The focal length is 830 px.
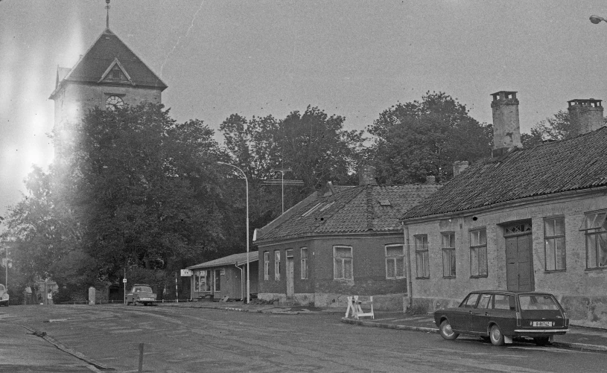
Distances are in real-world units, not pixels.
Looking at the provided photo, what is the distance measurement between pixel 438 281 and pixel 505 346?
47.4 feet

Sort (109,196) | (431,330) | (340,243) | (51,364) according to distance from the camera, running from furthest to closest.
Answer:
(109,196) → (340,243) → (431,330) → (51,364)

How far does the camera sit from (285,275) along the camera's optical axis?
51.8m

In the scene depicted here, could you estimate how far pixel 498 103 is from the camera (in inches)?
1501

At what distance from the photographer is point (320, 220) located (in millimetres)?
48750

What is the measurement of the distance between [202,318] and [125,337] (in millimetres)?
10317

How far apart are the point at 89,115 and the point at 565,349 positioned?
59328mm

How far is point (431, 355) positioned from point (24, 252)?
64.4 metres

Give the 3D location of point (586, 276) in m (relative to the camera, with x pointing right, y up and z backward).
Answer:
(8.99, -2.86, -26.53)

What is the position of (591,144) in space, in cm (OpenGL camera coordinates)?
(1045, 154, -3028)

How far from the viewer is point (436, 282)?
118ft

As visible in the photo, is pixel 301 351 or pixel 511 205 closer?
pixel 301 351

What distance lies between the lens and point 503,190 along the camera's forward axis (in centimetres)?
3178

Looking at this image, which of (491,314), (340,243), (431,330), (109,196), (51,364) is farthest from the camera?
(109,196)

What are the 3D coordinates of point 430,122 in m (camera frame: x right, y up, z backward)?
(11.72, 5.89, -76.81)

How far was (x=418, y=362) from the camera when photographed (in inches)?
674

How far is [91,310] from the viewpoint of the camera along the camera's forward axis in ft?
150

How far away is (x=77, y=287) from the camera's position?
73938 millimetres

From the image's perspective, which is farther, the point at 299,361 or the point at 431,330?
the point at 431,330

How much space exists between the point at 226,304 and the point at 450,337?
34.0 metres

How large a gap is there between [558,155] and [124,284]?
47.1m

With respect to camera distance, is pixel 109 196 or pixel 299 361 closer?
pixel 299 361

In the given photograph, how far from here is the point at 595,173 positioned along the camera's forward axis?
2658 centimetres
